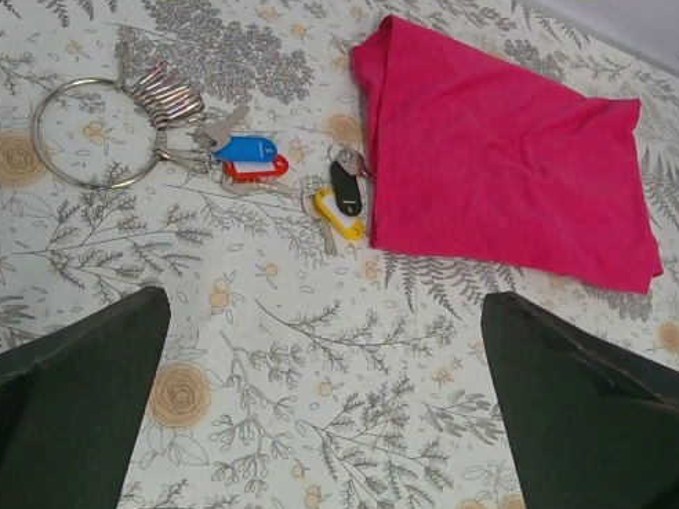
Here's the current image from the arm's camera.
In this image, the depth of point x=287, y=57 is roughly 44 centimeters.
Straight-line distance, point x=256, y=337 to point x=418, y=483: 15 centimeters.
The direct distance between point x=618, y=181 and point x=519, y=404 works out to 48 centimeters.
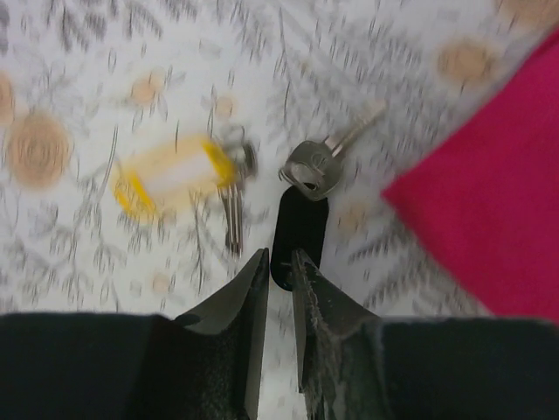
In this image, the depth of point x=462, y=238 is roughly 13 centimeters.
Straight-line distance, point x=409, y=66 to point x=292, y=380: 15 centimeters.
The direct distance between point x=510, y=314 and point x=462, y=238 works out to 3 centimeters.
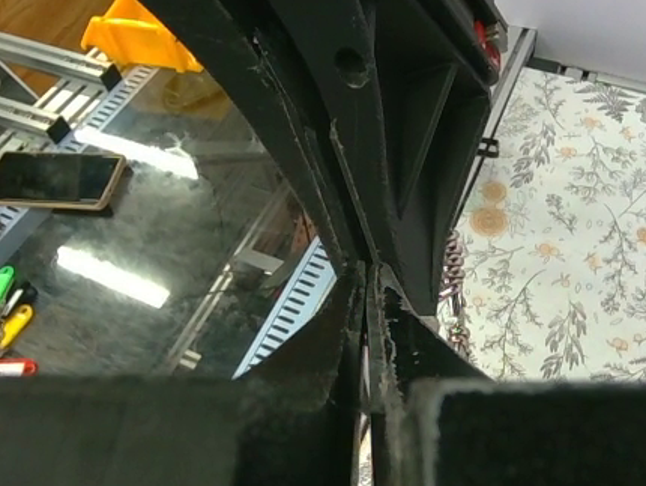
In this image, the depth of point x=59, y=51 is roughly 84 centimeters.
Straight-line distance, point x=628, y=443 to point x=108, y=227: 70 centimeters.
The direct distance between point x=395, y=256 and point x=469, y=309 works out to 43 centimeters.
